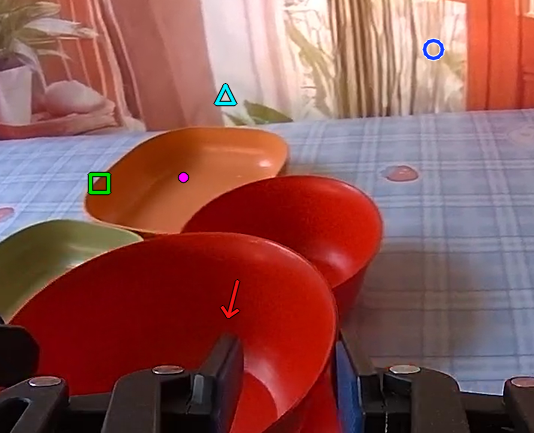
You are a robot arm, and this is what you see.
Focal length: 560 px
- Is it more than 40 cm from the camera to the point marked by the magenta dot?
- Yes
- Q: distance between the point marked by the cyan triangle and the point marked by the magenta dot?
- Somewhere around 21.1 cm.
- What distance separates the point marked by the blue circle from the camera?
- 54.5 cm.
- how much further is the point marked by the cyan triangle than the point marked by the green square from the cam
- Looks like 21.9 cm.
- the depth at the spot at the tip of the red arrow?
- Depth: 20.4 cm.
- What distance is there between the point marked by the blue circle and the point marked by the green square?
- That's roughly 35.6 cm.
